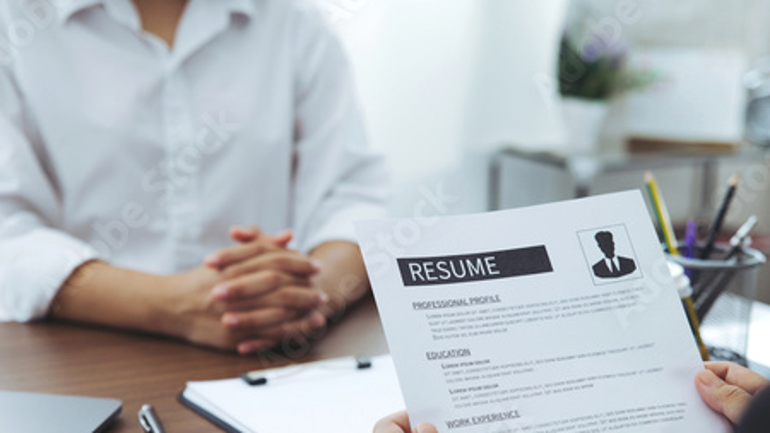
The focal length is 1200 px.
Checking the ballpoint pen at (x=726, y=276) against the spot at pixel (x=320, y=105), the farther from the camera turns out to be the spot at pixel (x=320, y=105).
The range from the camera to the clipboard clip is 102.2 centimeters.
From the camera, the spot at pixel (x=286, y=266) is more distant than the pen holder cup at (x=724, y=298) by 18.3 centimeters.
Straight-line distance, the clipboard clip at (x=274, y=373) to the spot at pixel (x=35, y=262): 32.4 centimeters.
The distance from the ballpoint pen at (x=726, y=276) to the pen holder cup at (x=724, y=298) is 2.2 centimeters.
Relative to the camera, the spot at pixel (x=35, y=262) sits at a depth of 119.7 centimeters.
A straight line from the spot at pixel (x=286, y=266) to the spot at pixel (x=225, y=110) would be 34.1 centimeters long.
